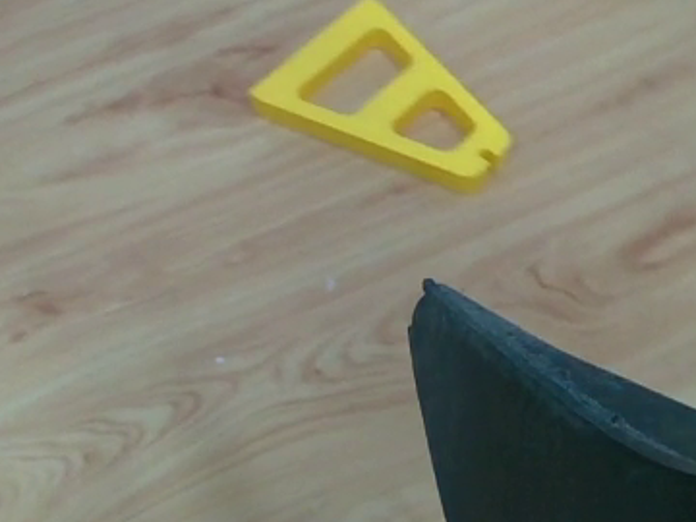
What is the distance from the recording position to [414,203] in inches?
17.06

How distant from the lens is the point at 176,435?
0.374 metres

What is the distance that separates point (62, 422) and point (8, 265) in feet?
0.311

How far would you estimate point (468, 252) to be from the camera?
41.9 centimetres

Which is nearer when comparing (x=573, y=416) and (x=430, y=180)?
(x=573, y=416)

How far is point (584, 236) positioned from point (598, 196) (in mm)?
24

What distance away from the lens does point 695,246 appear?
41.9 cm

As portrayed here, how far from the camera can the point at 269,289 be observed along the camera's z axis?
409 millimetres

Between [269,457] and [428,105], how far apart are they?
20.4 centimetres

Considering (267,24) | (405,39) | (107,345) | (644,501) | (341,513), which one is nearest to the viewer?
(644,501)

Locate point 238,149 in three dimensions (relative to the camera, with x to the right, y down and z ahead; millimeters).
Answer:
(-60, -60, 451)

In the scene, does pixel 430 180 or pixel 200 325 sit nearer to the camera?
pixel 200 325

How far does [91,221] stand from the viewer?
43.1 cm

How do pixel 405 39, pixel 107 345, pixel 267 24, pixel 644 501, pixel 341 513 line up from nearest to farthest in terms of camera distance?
pixel 644 501
pixel 341 513
pixel 107 345
pixel 405 39
pixel 267 24

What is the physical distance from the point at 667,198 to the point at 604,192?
0.092 ft

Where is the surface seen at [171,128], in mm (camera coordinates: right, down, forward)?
(-100, -75, 461)

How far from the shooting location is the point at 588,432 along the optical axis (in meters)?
0.095

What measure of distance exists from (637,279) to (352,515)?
168 mm

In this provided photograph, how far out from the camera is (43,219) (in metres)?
0.431

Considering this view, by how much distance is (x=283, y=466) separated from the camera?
14.45 inches

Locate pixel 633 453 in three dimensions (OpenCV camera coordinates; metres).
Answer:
(0.026, 0.018, 0.088)

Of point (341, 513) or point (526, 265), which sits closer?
point (341, 513)

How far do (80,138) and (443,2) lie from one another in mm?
227
